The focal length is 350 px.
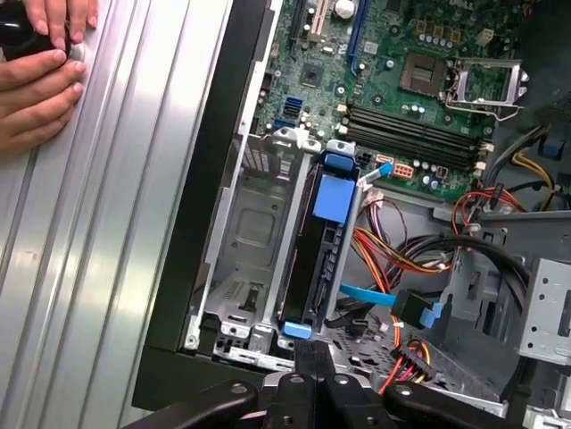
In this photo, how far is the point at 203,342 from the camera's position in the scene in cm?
20.1

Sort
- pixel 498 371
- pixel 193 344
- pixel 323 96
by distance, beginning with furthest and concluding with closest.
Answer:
1. pixel 323 96
2. pixel 498 371
3. pixel 193 344

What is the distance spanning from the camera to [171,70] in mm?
373

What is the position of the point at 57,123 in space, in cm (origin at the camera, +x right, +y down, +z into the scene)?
(-23.2, -9.7, 35.5)

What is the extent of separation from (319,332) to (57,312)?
298mm

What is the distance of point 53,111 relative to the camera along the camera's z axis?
0.34 metres

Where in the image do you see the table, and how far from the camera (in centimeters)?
(107, 267), 36.8 centimeters

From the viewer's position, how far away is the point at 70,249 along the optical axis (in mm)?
367

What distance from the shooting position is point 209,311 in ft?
0.70

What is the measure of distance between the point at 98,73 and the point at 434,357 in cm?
43.1

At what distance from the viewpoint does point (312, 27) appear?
0.35 meters

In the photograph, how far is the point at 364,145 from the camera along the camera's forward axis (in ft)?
1.17

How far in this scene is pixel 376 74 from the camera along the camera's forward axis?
1.182ft

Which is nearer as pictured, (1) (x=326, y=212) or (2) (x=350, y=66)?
(1) (x=326, y=212)

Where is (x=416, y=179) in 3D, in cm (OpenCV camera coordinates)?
(13.3, -4.1, 35.9)

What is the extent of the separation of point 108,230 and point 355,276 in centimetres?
26.4

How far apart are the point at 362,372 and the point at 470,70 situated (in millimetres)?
320

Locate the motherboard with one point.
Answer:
(401,54)
